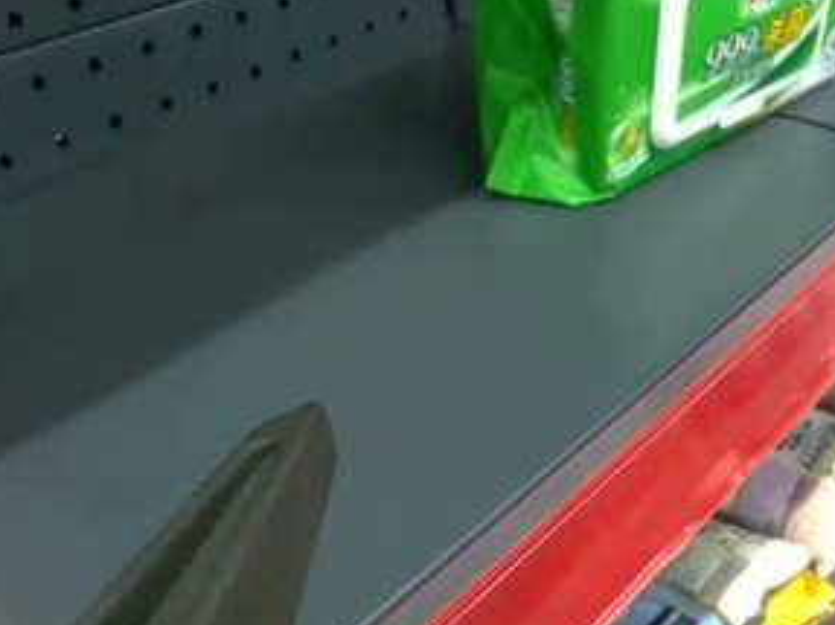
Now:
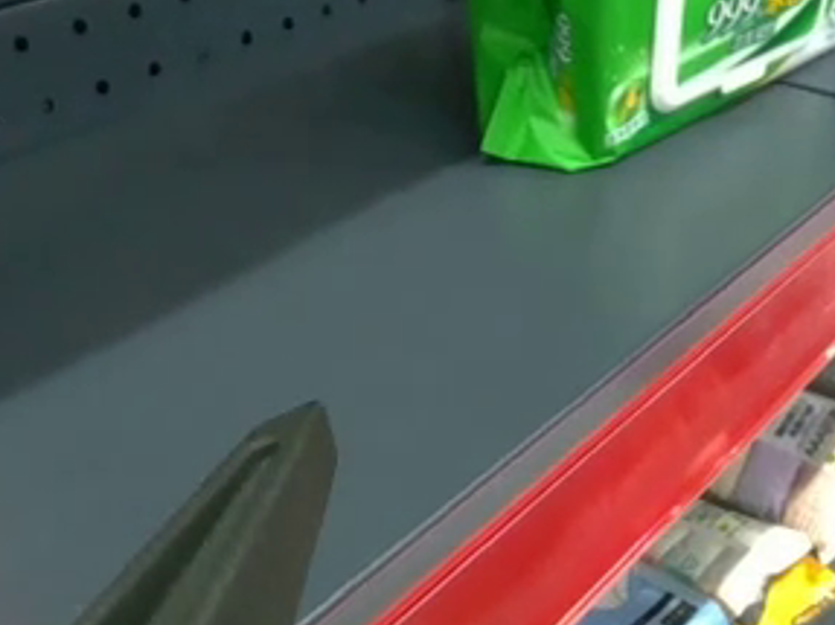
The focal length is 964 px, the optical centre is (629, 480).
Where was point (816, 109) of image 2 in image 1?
[813, 141]
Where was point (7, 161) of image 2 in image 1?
[23, 195]
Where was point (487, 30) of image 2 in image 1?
[491, 69]
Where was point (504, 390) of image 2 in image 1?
[510, 431]
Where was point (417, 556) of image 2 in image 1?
[427, 596]
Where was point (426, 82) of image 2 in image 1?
[431, 114]
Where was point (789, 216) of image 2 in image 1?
[786, 253]
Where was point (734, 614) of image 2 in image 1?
out of view
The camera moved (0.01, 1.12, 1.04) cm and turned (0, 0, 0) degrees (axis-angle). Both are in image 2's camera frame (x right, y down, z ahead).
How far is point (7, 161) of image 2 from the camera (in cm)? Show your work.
In image 1: (23, 195)
Lens distortion: small
Corrected for the turn = (23, 195) rotated by (0, 0, 0) degrees = (23, 195)
Parallax in y = 195 - 161 = 34 px
Pixels from centre = 195 - 480 = -285 px
Depth = (focal length × move down - pixels from centre × move ahead) / parallax = (964 × 1.12 - (-285) × 1.04) / 34 = (1079.68 - (-296.4)) / 34 = 1376.08 / 34 = 40.5 cm
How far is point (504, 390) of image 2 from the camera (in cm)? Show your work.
In image 1: (510, 431)
Lens distortion: small
Corrected for the turn = (510, 431) rotated by (0, 0, 0) degrees = (510, 431)
Parallax in y = 431 - 390 = 41 px
Pixels from centre = 431 - 480 = -49 px
Depth = (focal length × move down - pixels from centre × move ahead) / parallax = (964 × 1.12 - (-49) × 1.04) / 41 = (1079.68 - (-50.96)) / 41 = 1130.64 / 41 = 27.6 cm
